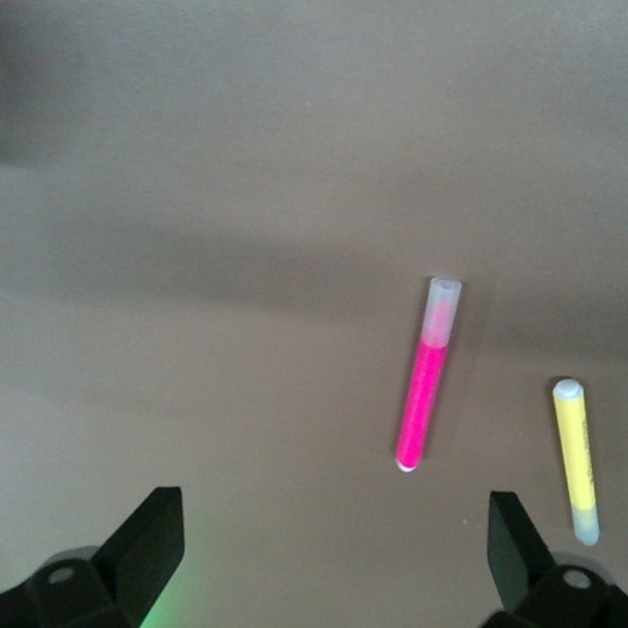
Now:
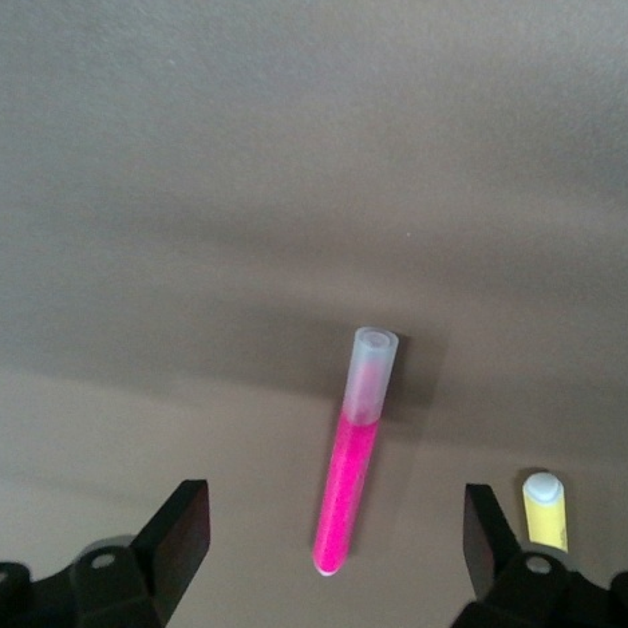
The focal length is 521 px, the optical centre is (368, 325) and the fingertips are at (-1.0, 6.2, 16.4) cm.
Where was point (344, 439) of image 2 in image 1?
[423, 360]
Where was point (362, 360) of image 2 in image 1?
[436, 300]
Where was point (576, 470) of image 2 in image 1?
[591, 375]
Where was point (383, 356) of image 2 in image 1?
[451, 296]
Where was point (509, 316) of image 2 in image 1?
[537, 259]
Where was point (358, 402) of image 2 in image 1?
[433, 331]
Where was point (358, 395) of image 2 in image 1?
[433, 326]
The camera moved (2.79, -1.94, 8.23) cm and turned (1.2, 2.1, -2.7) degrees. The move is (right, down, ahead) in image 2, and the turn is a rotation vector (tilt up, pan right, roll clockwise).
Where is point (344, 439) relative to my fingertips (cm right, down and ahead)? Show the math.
Match in image 1: (423, 360)
Lens distortion: small
With the camera's turn undone = (423, 360) rotated by (-1.2, -2.1, 2.7) degrees = (402, 373)
Disparity in y = 373 - 439 = -66 px
Pixels from centre = 373 - 325 = 48 px
Depth = (focal length * move down - pixels from centre * move ahead) / disparity = (521 * (-1.94) - 48 * 8.23) / (-66) = (-1010.74 - 395.04) / (-66) = -1405.78 / (-66) = 21.3 cm
Right of the camera = (x - centre x) * depth / focal length = (344 - 368) * 21.3 / 521 = -1.0 cm
Down from the camera = (y - centre y) * depth / focal length = (439 - 325) * 21.3 / 521 = 4.7 cm
From the fingertips = (right, down, depth) - fingertips = (-1.0, 4.7, 21.3) - (-1.0, 6.2, 16.4) = (0.0, -1.5, 4.9) cm
Between the fingers? no
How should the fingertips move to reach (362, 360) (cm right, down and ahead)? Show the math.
Match in image 1: (436, 300)
Lens distortion: small
With the camera's turn undone = (436, 300) rotated by (-1.2, -2.1, 2.7) degrees = (417, 314)
Disparity in x = 417 - 362 = 55 px
Pixels from centre = 417 - 368 = 49 px
Depth = (focal length * move right - pixels from centre * move ahead) / disparity = (521 * 2.79 - 49 * 8.23) / 55 = (1453.59 - 403.27) / 55 = 1050.32 / 55 = 19.1 cm
Right of the camera = (x - centre x) * depth / focal length = (362 - 368) * 19.1 / 521 = -0.2 cm
Down from the camera = (y - centre y) * depth / focal length = (360 - 325) * 19.1 / 521 = 1.3 cm
From the fingertips = (right, down, depth) - fingertips = (-0.2, 1.3, 19.1) - (-1.0, 6.2, 16.4) = (0.8, -4.9, 2.7) cm
Between the fingers? no
